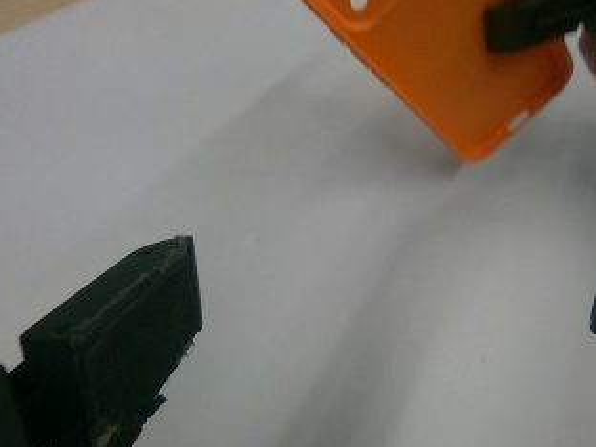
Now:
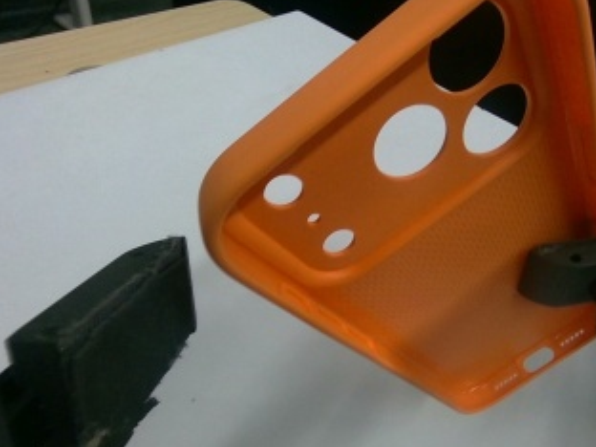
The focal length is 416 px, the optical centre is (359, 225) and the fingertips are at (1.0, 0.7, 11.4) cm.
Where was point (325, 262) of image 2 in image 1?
[355, 15]
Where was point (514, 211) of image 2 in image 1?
out of view
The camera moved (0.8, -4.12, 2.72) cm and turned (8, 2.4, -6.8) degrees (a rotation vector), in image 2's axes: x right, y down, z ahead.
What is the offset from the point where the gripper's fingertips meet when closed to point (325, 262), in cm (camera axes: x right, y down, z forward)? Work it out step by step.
Same point in image 1: (355, 15)
Lens distortion: small
Corrected for the turn = (355, 15) rotated by (-8, -2.4, 6.8) degrees = (358, 83)
Shift in y = 83 - 262 = -179 px
Pixels from centre = 83 - 225 = -142 px
Depth = (focal length × move down - pixels from centre × move ahead) / shift = (416 × (-4.12) - (-142) × 2.72) / (-179) = (-1713.92 - (-386.24)) / (-179) = -1327.68 / (-179) = 7.4 cm
Right of the camera = (x - centre x) × depth / focal length = (325 - 359) × 7.4 / 416 = -0.6 cm
Down from the camera = (y - centre y) × depth / focal length = (262 - 225) × 7.4 / 416 = 0.7 cm
Offset = (right, down, depth) - fingertips = (-0.6, 0.7, 7.4) - (1.0, 0.7, 11.4) = (-1.6, 0.0, -4.0) cm
Would the fingertips close on that exact spot? maybe
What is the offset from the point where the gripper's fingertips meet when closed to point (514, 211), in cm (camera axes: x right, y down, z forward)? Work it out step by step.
Same point in image 1: out of view, so can't triangulate
Depth by eye ≈ 9.5 cm
Right of the camera = (x - centre x) × depth / focal length = (514 - 359) × 9.5 / 416 = 3.5 cm
Down from the camera = (y - centre y) × depth / focal length = (211 - 225) × 9.5 / 416 = -0.3 cm
Offset = (right, down, depth) - fingertips = (3.5, -0.3, 9.5) - (1.0, 0.7, 11.4) = (2.5, -1.0, -1.9) cm
Would the fingertips close on that exact spot? maybe
